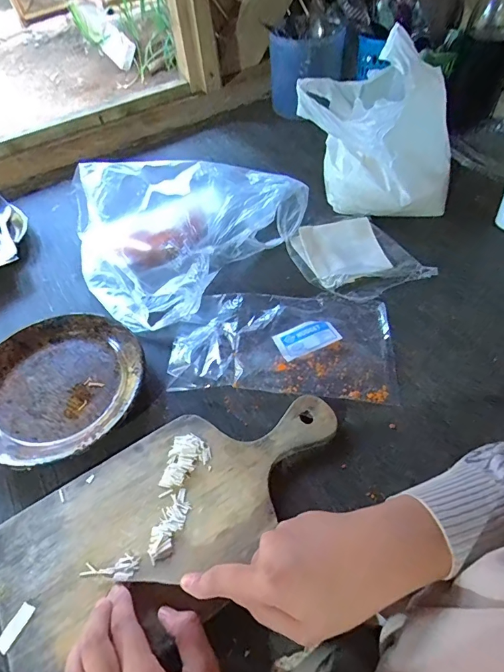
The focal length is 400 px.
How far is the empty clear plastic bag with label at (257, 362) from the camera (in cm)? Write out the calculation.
Edges: (173, 340), (393, 354)
Physical size ~ 25.3 cm
Size in the image = sqrt((393 - 173)**2 + (354 - 340)**2) = 220 px
Distance from the camera = focal length * physical size / size in the image = 400 * 25.3 / 220 = 46.0 cm
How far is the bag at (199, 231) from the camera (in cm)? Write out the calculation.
Edges: (76, 201), (308, 201)
Physical size ~ 31.7 cm
Size in the image = 308 - 76 = 232 px
Distance from the camera = focal length * physical size / size in the image = 400 * 31.7 / 232 = 54.7 cm
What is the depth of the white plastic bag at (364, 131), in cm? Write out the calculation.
Edges: (396, 23), (396, 216)
Physical size ~ 27.4 cm
Size in the image = 216 - 23 = 193 px
Distance from the camera = focal length * physical size / size in the image = 400 * 27.4 / 193 = 56.8 cm
